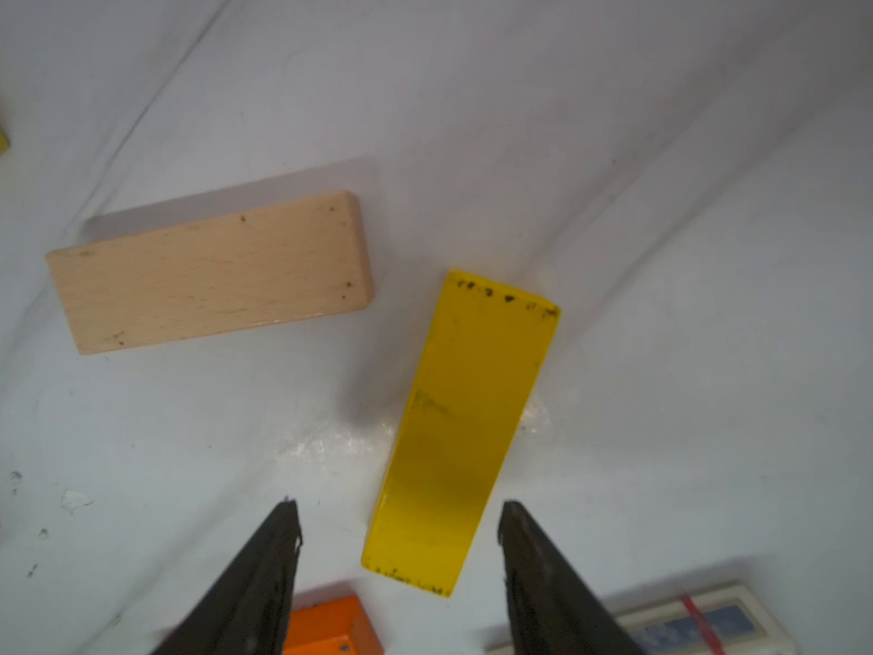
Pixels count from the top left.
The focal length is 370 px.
**Question:** Please find the distance between the beige block located at x=212, y=274 and the gripper's fingertips. (Unit: inches) Format: JSON
**Answer:** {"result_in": 3.2}

**Question:** Please find the distance between the yellow block located at x=464, y=422 and the gripper's fingertips. (Unit: inches) Format: JSON
**Answer:** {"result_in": 1.2}

